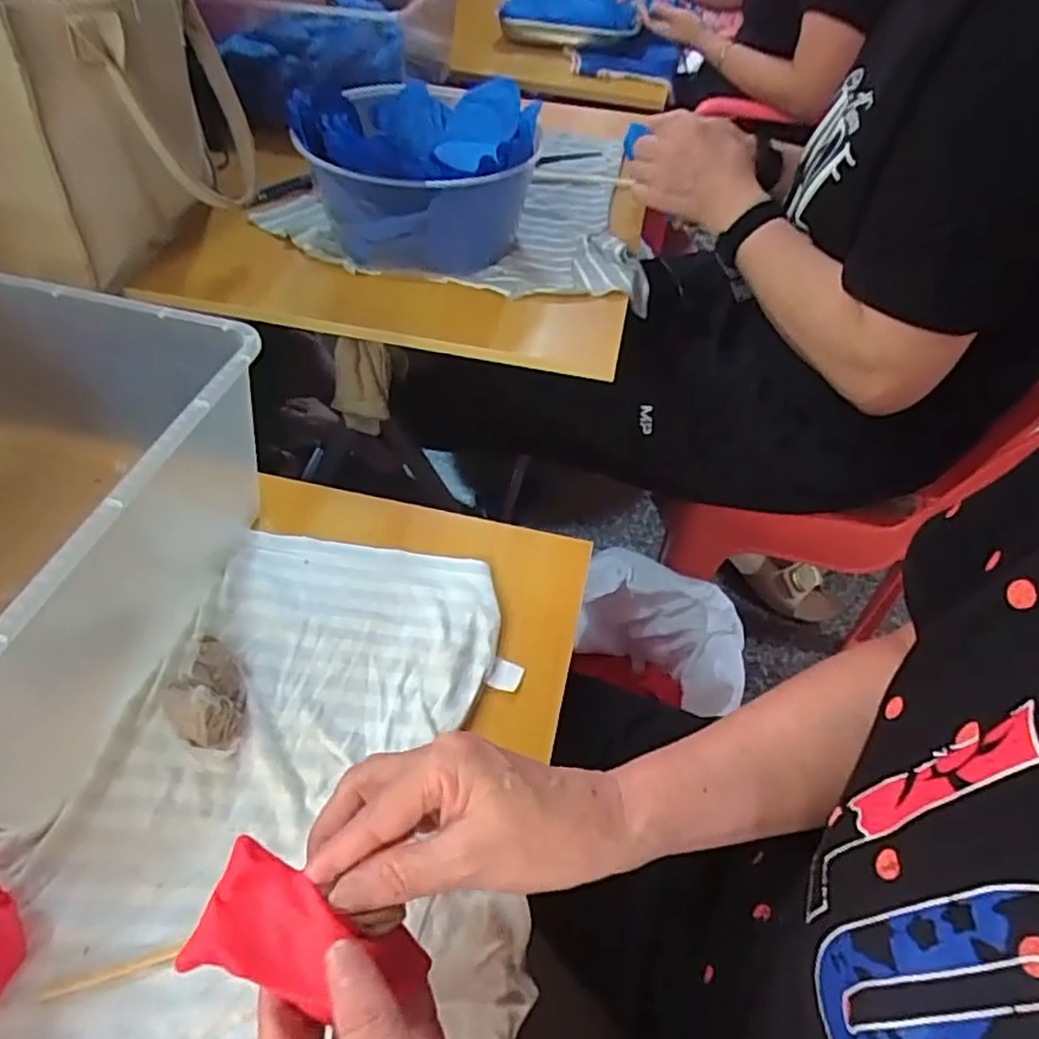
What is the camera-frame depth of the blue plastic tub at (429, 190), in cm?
65.7
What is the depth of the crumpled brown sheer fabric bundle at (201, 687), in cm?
39.7
